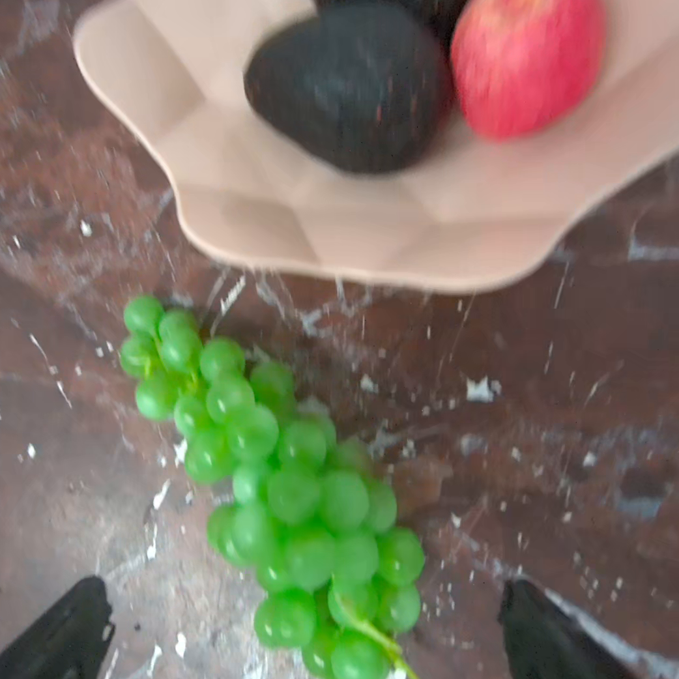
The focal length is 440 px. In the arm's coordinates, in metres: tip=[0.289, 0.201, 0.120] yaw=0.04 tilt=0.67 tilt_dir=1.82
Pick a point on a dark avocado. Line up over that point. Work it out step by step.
Dark avocado: at (346, 79)
Where the gripper would land: (327, 544)
Gap right in the picture ≈ 0.008 m
Gap up in the picture ≈ 0.160 m
Picture right, in the arm's axes = (cos(yaw), sin(yaw)) = (cos(0.04), sin(0.04)) = (0.999, 0.040)
Picture up, in the arm's axes = (-sin(yaw), cos(yaw)) = (-0.040, 0.999)
Move = gap right · picture right + gap up · picture up = 0.008 · (0.999, 0.040) + 0.160 · (-0.040, 0.999) = (0.002, 0.160) m
New position = tip + move = (0.289, 0.201) + (0.002, 0.160) = (0.291, 0.361) m
Distance to move = √(0.002² + 0.160²) = 0.160 m
Already lined up (within 0.02 m)? 0.160 ≥ 0.02, so no
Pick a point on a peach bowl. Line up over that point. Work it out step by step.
Peach bowl: at (451, 226)
Where the gripper would land: (327, 544)
Gap right in the picture ≈ 0.050 m
Gap up in the picture ≈ 0.112 m
Picture right, in the arm's axes = (cos(yaw), sin(yaw)) = (cos(0.04), sin(0.04)) = (0.999, 0.040)
Picture up, in the arm's axes = (-sin(yaw), cos(yaw)) = (-0.040, 0.999)
Move = gap right · picture right + gap up · picture up = 0.050 · (0.999, 0.040) + 0.112 · (-0.040, 0.999) = (0.045, 0.114) m
New position = tip + move = (0.289, 0.201) + (0.045, 0.114) = (0.334, 0.315) m
Distance to move = √(0.045² + 0.114²) = 0.123 m
Already lined up (within 0.02 m)? 0.123 ≥ 0.02, so no
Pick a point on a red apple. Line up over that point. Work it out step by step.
Red apple: at (529, 36)
Where the gripper would land: (327, 544)
Gap right in the picture ≈ 0.076 m
Gap up in the picture ≈ 0.168 m
Picture right, in the arm's axes = (cos(yaw), sin(yaw)) = (cos(0.04), sin(0.04)) = (0.999, 0.040)
Picture up, in the arm's axes = (-sin(yaw), cos(yaw)) = (-0.040, 0.999)
Move = gap right · picture right + gap up · picture up = 0.076 · (0.999, 0.040) + 0.168 · (-0.040, 0.999) = (0.069, 0.171) m
New position = tip + move = (0.289, 0.201) + (0.069, 0.171) = (0.358, 0.372) m
Distance to move = √(0.069² + 0.171²) = 0.184 m
Already lined up (within 0.02 m)? 0.184 ≥ 0.02, so no
